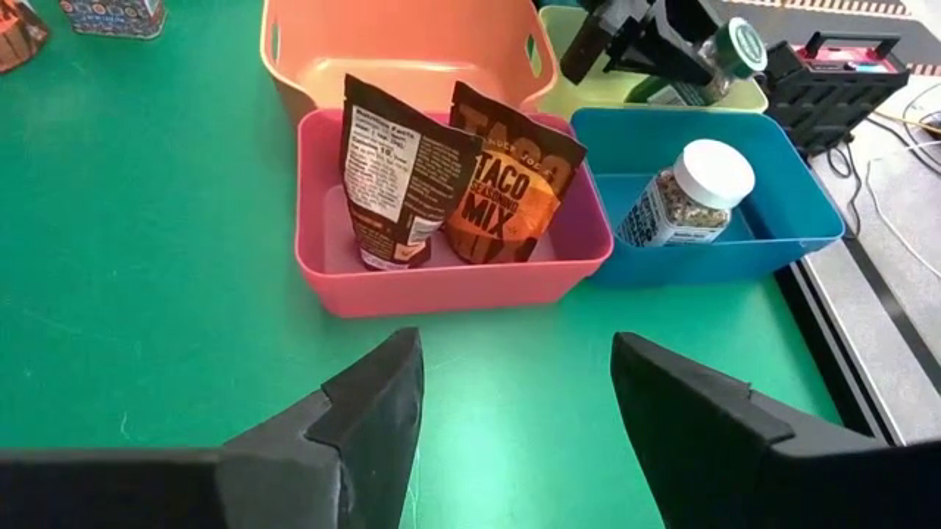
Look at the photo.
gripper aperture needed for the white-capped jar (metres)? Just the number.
0.053

